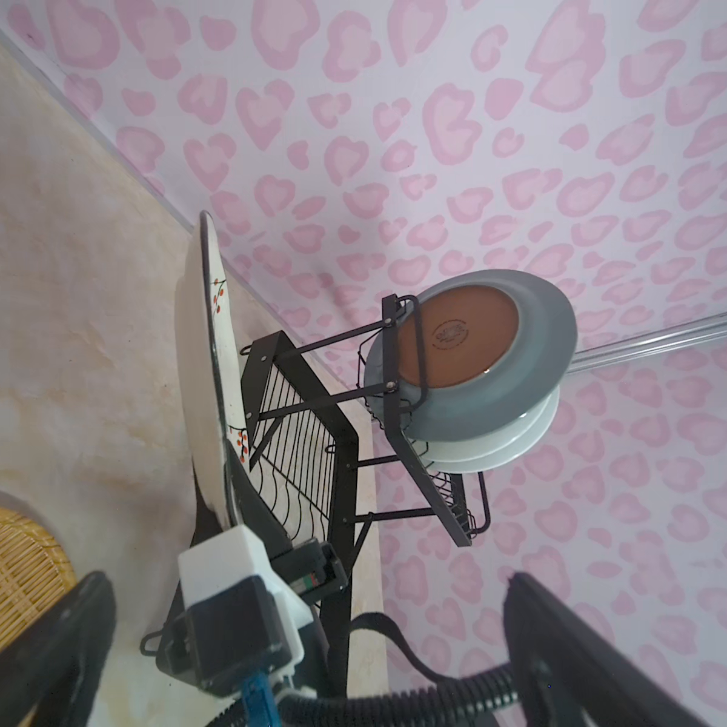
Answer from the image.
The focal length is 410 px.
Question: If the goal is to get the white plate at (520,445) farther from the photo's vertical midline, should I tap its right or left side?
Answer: left

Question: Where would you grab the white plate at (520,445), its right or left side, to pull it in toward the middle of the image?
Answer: left

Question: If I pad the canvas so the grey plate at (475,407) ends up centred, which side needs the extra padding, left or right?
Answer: right

